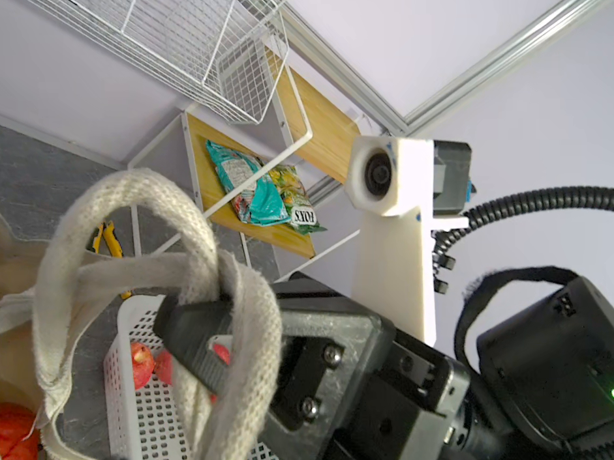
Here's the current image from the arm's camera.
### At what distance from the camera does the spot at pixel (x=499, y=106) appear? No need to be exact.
Its depth is about 90cm.

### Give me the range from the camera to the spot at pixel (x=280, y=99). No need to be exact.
Its depth is about 61cm.

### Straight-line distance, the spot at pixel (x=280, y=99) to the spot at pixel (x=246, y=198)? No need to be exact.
About 17cm apart.

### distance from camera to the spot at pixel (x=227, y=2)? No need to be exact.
Its depth is about 62cm.

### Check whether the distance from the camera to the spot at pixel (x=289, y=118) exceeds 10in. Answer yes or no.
Yes

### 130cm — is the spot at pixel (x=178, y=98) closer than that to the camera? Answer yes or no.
Yes

